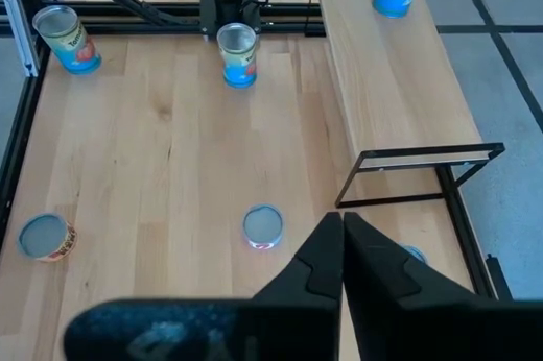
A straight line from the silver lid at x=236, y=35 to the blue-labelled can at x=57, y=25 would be 30.1 cm long.
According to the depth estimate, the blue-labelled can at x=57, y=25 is 56.8 cm from the camera.
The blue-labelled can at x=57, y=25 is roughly 6.8 cm across.
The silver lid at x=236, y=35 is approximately 6.9 cm in width.
